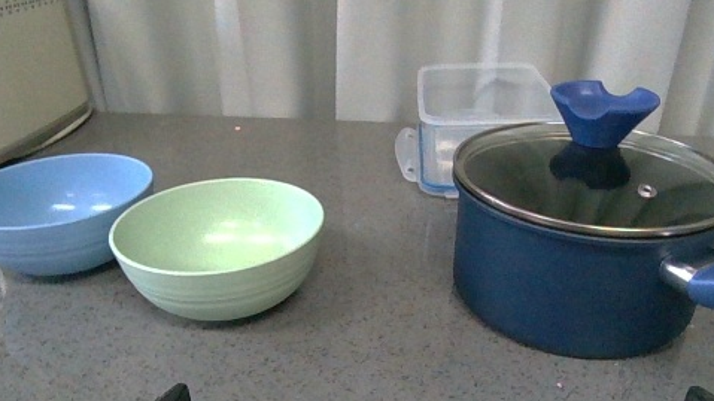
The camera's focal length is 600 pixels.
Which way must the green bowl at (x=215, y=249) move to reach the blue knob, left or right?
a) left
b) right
b
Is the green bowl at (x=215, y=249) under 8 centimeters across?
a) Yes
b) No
b
